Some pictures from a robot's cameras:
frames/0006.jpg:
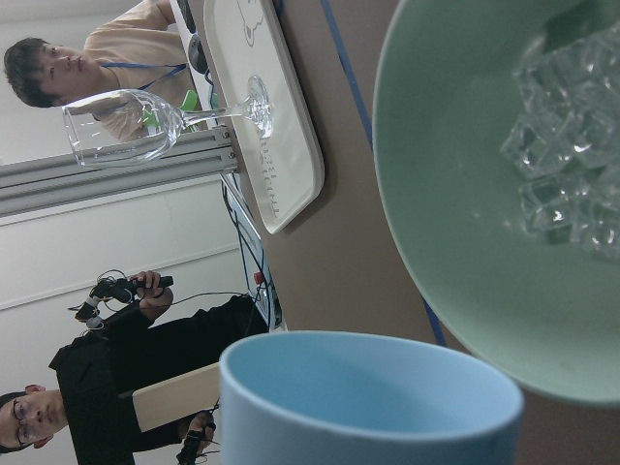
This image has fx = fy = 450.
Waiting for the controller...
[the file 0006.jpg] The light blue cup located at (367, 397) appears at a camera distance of 6.5 in.
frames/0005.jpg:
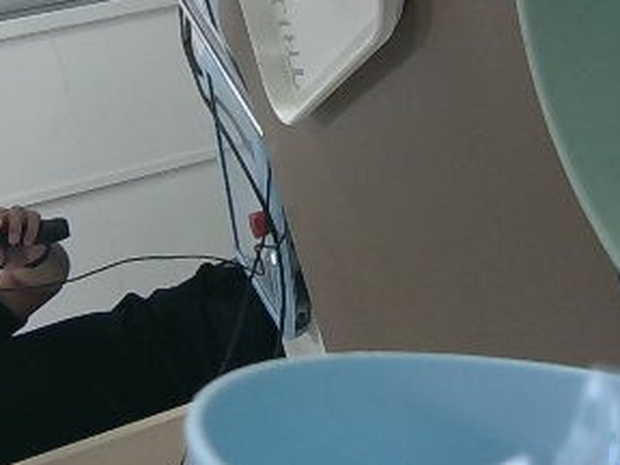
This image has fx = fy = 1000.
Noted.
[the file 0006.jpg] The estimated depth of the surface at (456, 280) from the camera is 7.3 in.
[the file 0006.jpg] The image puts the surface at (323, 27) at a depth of 13.0 in.
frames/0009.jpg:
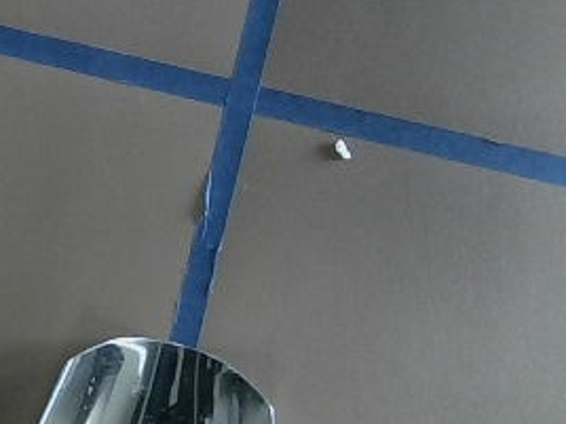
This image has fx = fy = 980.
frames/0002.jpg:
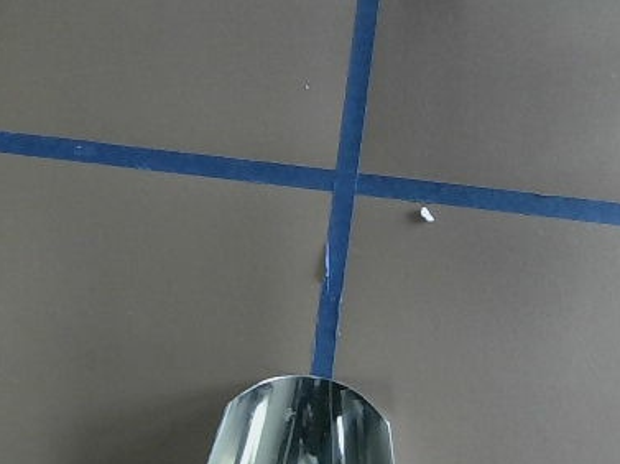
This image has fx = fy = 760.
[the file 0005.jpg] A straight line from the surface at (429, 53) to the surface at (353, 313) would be 9.4 in long.
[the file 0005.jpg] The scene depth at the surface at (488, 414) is 6.9 in.
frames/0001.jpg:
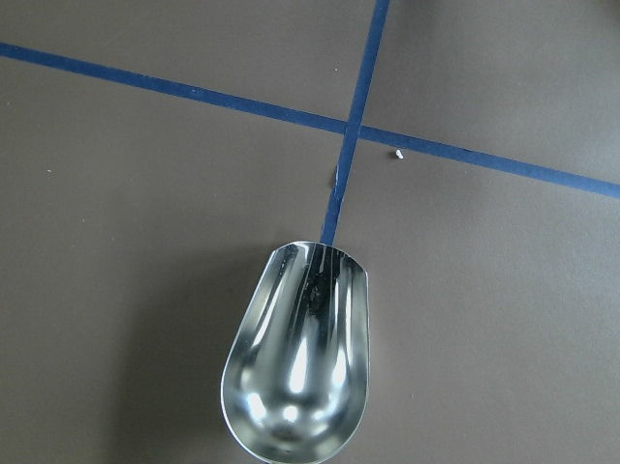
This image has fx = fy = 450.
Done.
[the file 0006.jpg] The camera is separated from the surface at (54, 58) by 56.3 in.
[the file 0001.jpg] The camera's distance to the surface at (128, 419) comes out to 13.2 in.
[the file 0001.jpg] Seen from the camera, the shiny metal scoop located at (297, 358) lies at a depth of 12.4 in.
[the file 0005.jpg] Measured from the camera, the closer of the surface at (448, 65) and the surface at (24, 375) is the surface at (448, 65).
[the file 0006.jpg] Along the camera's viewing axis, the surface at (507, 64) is 6.9 in out.
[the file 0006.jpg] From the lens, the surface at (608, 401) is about 4.7 in away.
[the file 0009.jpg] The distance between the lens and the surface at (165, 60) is 13.7 in.
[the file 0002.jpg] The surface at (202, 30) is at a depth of 14.2 in.
